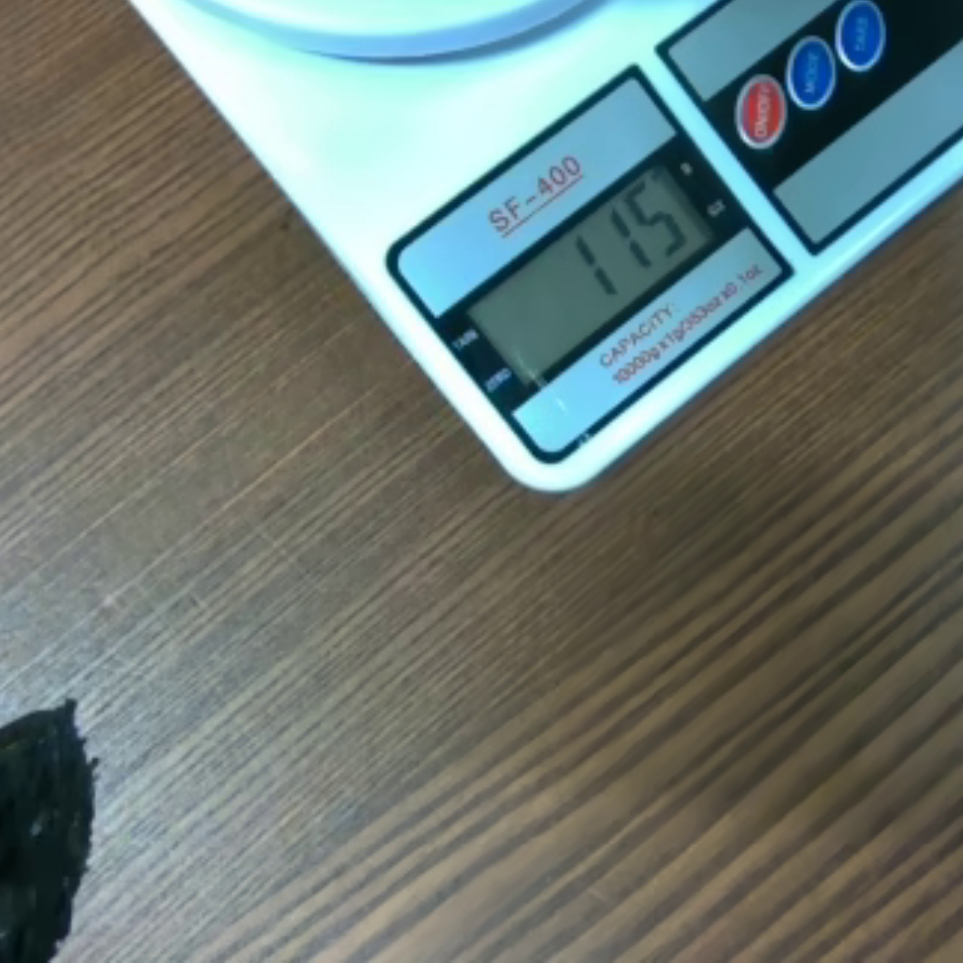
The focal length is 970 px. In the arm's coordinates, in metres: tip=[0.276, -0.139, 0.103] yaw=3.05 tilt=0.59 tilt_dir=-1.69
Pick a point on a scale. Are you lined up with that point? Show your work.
Scale: at (601, 126)
Going straight down, the gripper lands at: (550, 655)
Error right in the image: about 0.009 m
Error up in the image: about 0.109 m
Image right, in the arm's axes = (cos(yaw), sin(yaw)) = (cos(3.05), sin(3.05)) = (-0.996, 0.091)
Image up, in the arm's axes = (-sin(yaw), cos(yaw)) = (-0.091, -0.996)
Move = error right * image right + error up * image up = 0.009 * (-0.996, 0.091) + 0.109 * (-0.091, -0.996) = (-0.019, -0.108) m
Target = tip + move = (0.276, -0.139) + (-0.019, -0.108) = (0.257, -0.247) m
Distance to move = sqrt((-0.019)^2 + (-0.108)^2) = 0.110 m
Lined up (within 0.02 m)? 0.110 >= 0.02, so no
